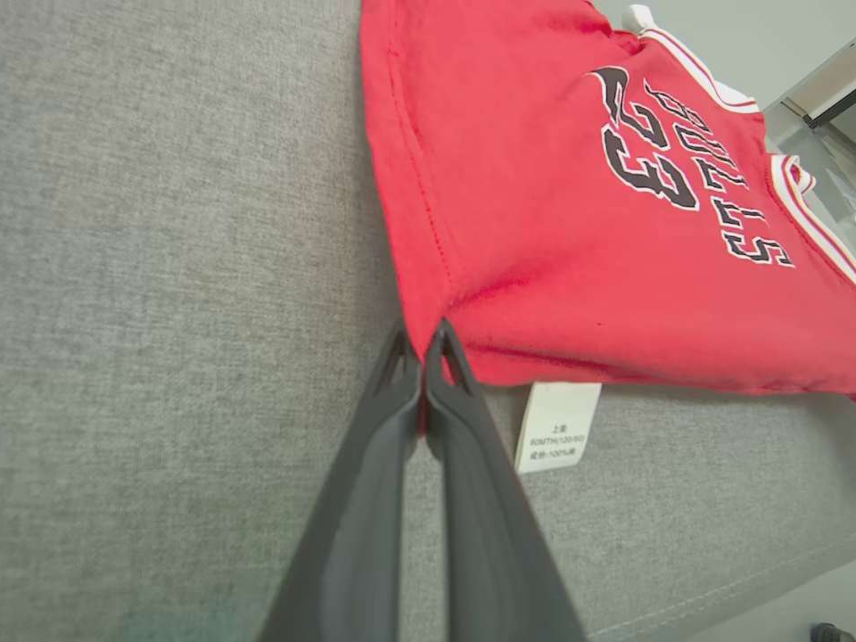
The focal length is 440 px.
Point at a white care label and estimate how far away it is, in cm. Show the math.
Pixel: (555, 426)
Edge pixels: (544, 470), (567, 383)
Span in pixels = sqrt((567 - 544)^2 + (470 - 383)^2) = 90 px
Physical span: about 3.0 cm
Depth = focal length * physical span / span in pixels = 440 * 3.0 / 90 = 14.7 cm
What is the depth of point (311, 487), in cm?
10.8
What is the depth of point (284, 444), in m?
0.11
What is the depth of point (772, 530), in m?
0.18
